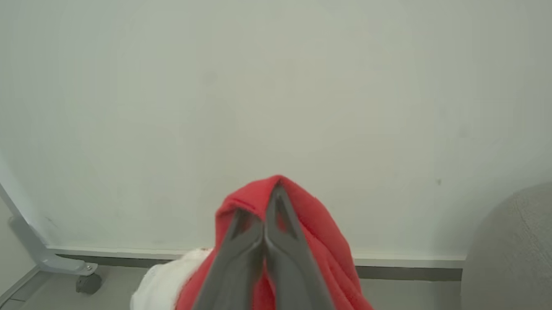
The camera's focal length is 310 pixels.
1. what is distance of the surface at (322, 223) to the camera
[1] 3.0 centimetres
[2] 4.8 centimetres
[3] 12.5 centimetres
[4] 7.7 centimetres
[3] 12.5 centimetres
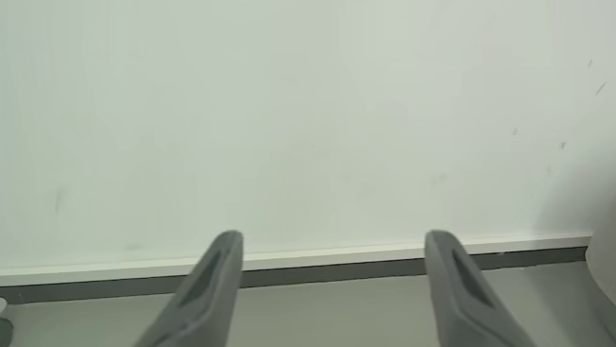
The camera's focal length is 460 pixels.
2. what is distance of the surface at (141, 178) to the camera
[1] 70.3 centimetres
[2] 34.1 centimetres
[1] 70.3 centimetres
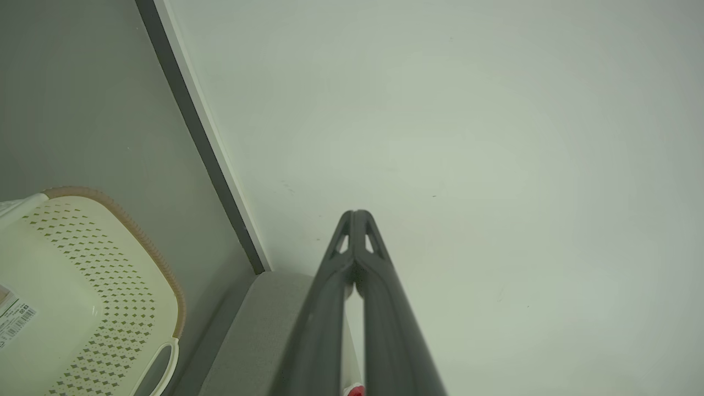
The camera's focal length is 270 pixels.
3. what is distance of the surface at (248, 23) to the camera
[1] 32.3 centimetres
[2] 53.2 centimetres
[2] 53.2 centimetres
